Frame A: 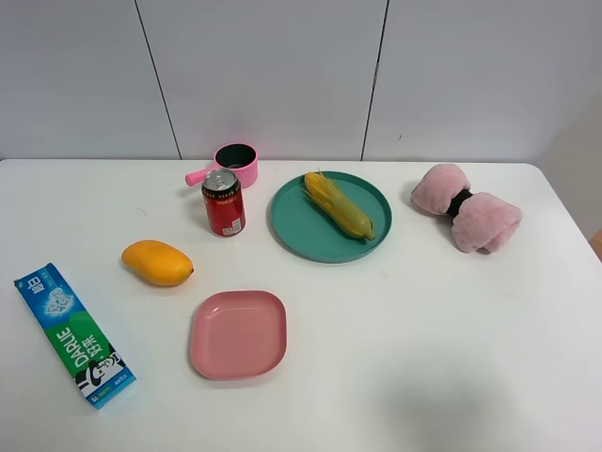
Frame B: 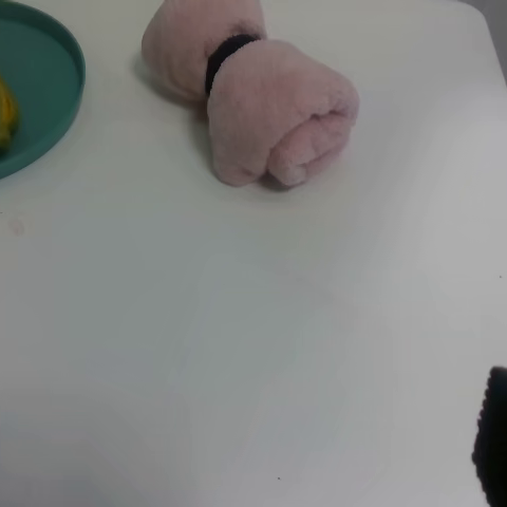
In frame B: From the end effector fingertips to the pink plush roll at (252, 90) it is 13.4 in.
